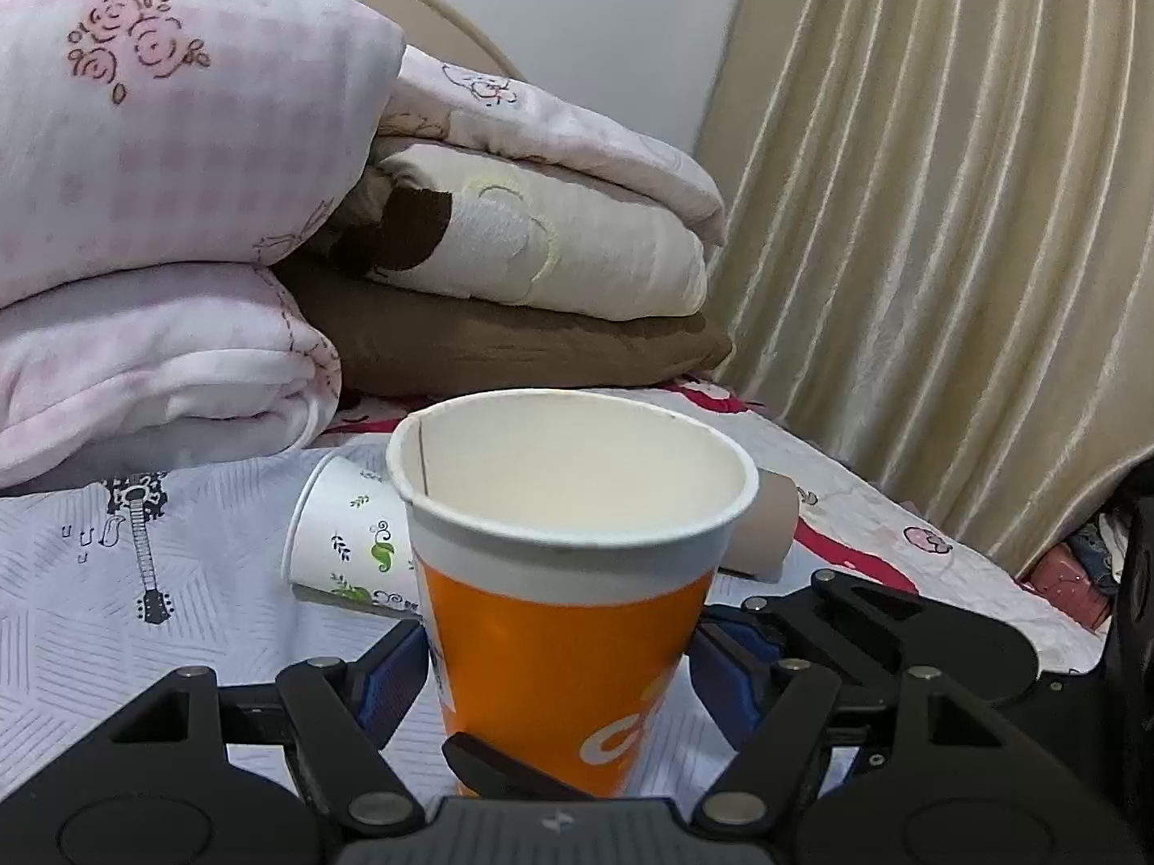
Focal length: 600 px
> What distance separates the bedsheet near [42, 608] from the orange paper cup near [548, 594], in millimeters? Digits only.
257
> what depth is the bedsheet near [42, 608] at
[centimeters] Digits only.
20.2
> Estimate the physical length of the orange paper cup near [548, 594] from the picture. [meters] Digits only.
0.096
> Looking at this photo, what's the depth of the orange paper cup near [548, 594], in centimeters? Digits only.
10.8
